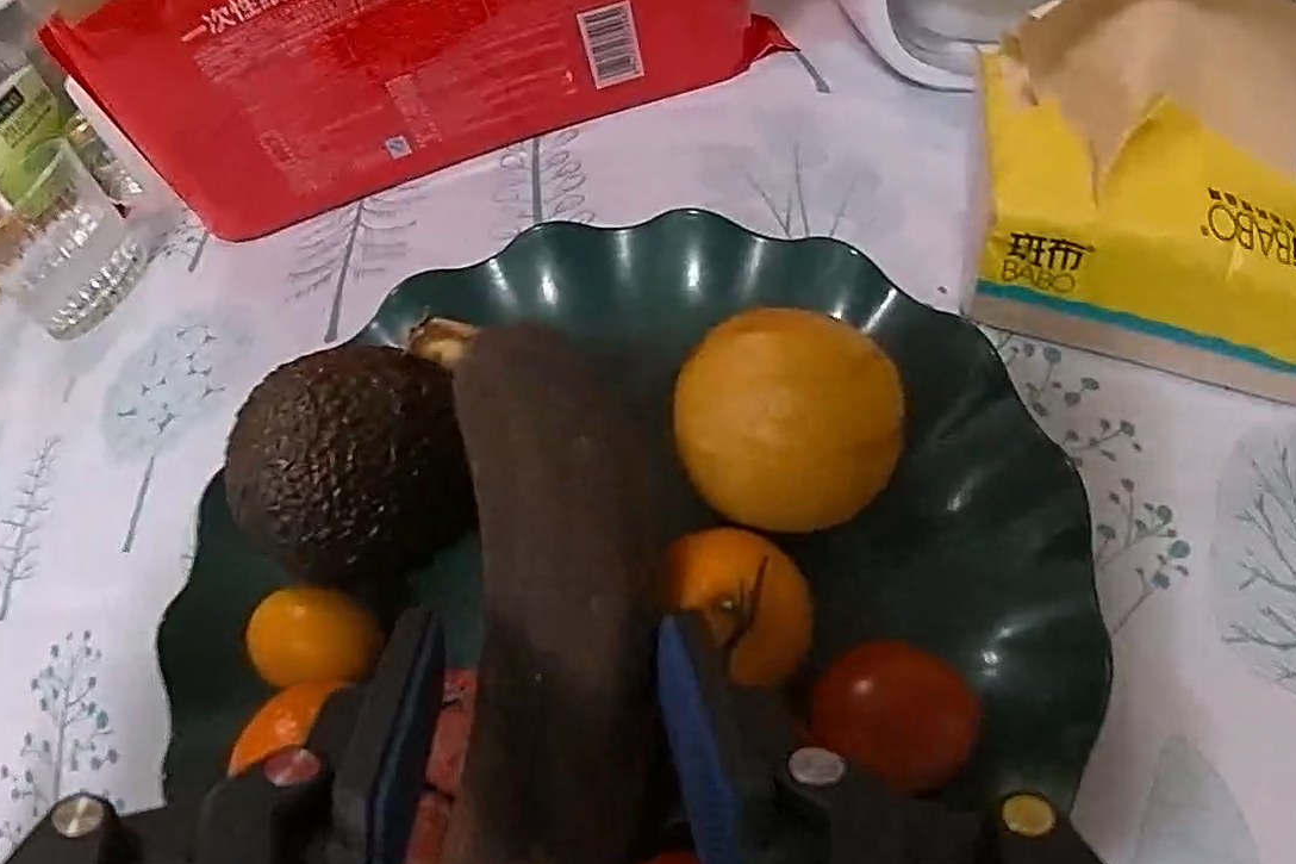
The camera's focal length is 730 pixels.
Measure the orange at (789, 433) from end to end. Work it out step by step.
Physical span ≈ 5.0 cm
Edge pixels: (789, 308), (789, 534)
Apparent span = 534 - 308 = 226 px
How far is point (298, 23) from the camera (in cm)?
22.9
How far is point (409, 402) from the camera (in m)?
0.175
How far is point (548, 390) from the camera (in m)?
0.148
